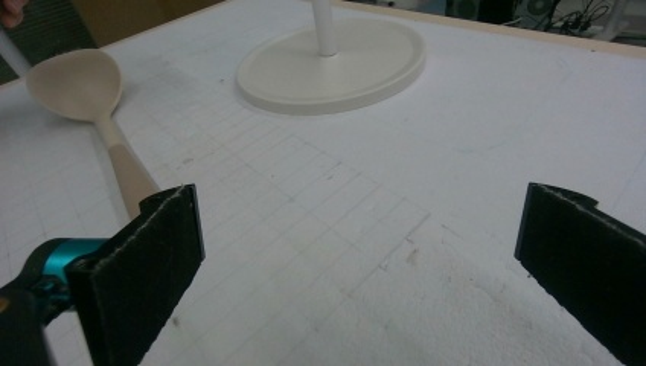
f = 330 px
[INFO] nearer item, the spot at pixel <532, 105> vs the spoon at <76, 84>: spot at pixel <532, 105>
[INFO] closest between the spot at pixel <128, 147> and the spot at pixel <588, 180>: spot at pixel <588, 180>
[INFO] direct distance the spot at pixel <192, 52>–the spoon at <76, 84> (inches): 6
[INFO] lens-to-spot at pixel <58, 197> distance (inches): 11
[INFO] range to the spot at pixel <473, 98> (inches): 11
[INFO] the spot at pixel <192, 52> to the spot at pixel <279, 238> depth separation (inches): 10
